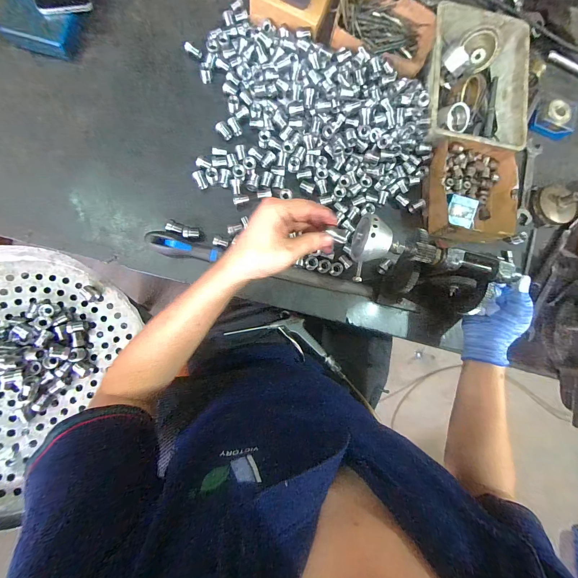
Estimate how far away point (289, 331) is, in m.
0.55
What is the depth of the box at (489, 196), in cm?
50.6
